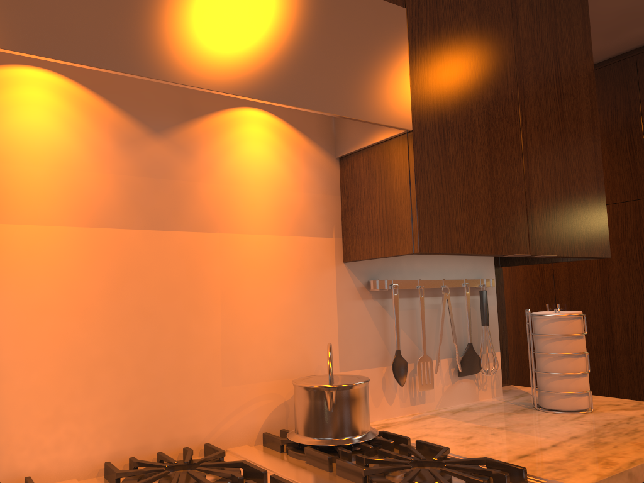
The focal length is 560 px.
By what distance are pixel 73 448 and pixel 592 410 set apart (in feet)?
4.56

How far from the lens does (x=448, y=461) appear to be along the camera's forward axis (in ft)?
3.58

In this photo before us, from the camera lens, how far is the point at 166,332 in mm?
1288

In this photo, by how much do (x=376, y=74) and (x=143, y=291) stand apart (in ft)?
2.43

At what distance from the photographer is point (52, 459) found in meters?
1.13

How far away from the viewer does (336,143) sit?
162 cm

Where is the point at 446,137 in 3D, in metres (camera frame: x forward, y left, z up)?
(1.45, -0.32, 0.27)

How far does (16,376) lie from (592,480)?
113 cm

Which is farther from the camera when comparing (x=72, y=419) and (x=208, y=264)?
(x=208, y=264)

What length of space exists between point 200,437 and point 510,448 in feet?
2.35

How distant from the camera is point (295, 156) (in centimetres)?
154

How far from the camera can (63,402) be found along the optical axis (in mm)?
1150

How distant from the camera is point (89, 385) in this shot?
1.18 metres

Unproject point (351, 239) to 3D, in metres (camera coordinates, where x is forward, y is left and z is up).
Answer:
(1.57, -0.08, 0.01)

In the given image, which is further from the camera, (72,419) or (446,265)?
(446,265)

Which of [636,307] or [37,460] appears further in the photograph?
[636,307]

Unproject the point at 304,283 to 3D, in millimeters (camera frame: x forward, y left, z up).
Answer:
(1516, 47, -114)

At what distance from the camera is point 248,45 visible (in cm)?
113

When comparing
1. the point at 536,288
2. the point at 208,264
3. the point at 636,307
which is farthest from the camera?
the point at 536,288

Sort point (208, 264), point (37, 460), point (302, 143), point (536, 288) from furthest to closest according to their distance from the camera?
1. point (536, 288)
2. point (302, 143)
3. point (208, 264)
4. point (37, 460)

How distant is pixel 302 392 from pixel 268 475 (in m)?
0.21

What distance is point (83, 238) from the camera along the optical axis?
47.5 inches

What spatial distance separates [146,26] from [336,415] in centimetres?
89
